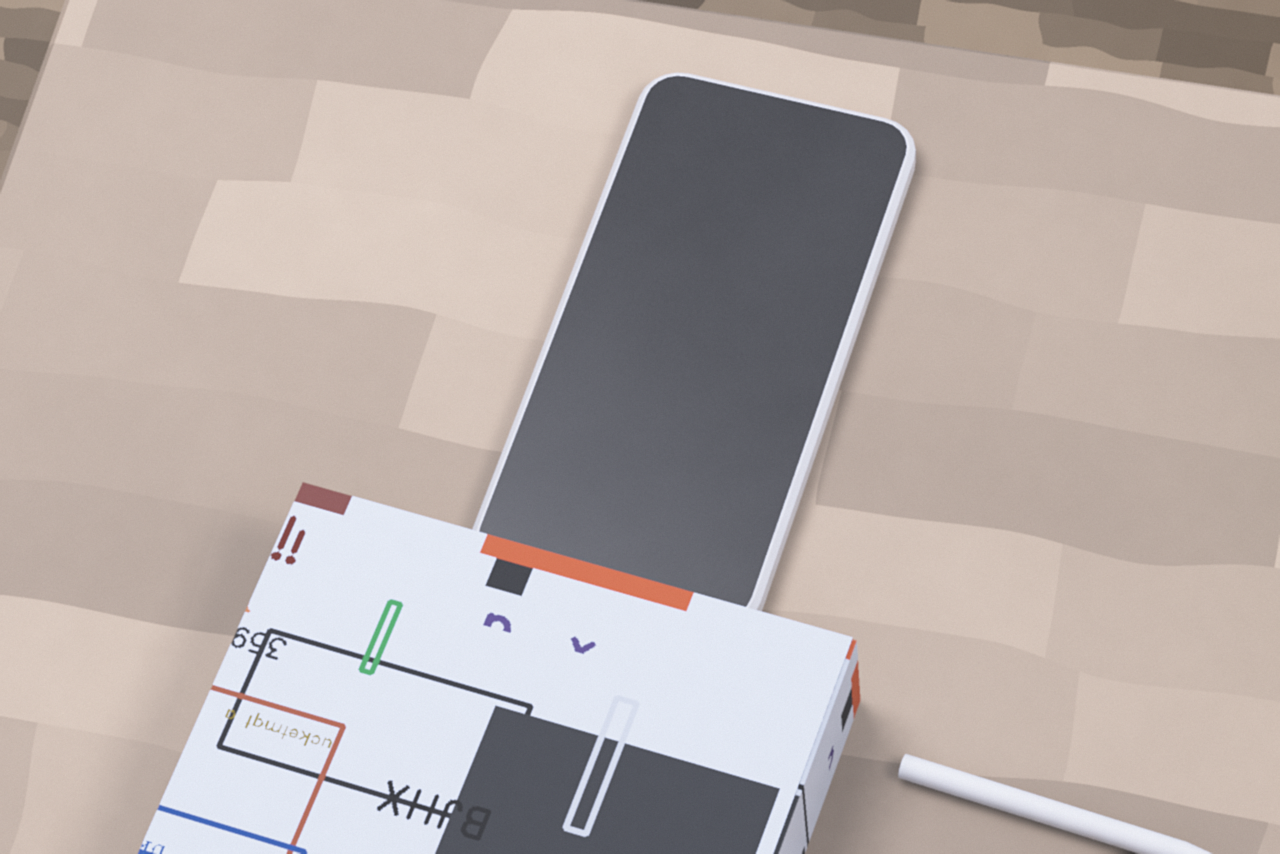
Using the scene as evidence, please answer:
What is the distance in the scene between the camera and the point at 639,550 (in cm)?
100.5

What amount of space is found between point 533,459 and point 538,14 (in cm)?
13.6

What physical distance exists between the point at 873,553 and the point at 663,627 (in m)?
0.066

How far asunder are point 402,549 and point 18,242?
153 mm

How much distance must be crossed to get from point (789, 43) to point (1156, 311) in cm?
12.1

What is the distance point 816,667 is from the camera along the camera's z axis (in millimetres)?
961

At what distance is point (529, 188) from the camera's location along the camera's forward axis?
1068 millimetres

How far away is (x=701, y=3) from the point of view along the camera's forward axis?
2.237m

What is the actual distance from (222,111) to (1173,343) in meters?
0.248

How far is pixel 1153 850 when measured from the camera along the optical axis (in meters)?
0.961

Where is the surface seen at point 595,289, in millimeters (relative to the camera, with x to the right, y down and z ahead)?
(-11, -33, 1042)

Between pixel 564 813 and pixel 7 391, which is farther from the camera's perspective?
pixel 7 391

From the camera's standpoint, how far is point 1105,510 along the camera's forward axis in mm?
1011

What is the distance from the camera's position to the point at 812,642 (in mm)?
964

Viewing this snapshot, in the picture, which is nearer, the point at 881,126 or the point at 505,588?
the point at 505,588

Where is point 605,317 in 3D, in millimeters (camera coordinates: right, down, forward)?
(-8, -27, 1038)

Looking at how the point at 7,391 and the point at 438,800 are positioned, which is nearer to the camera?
the point at 438,800

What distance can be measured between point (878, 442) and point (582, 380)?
73 millimetres

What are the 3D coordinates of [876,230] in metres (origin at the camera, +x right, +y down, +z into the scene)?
(0.058, -0.048, 1.045)

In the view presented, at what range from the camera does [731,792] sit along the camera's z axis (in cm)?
94.7

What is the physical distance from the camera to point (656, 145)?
1.062 metres
